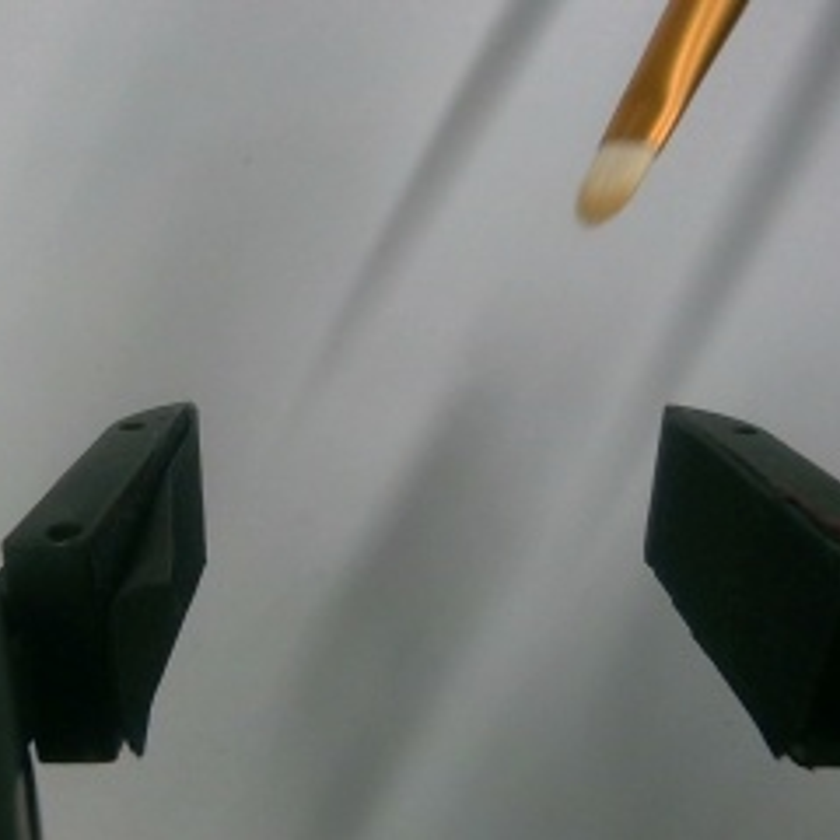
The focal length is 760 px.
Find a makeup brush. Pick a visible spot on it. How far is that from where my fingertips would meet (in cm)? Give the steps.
Where the fingertips would meet: pixel (422, 471), depth: about 11.4 cm
Makeup brush: pixel (663, 106), depth: about 14.5 cm
Ahead = object depth - fingertip depth = 14.5 - 11.4 = 3.1 cm
Right of the fingertips: about 4.9 cm
Down from the fingertips: about -6.8 cm
Distance = sqrt(ahead^2 + right^2 + down^2) = sqrt(3.1^2 + 4.9^2 + (-6.8)^2) = 8.9 cm
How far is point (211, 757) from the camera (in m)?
0.173
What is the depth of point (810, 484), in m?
0.077
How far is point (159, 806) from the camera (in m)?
0.176
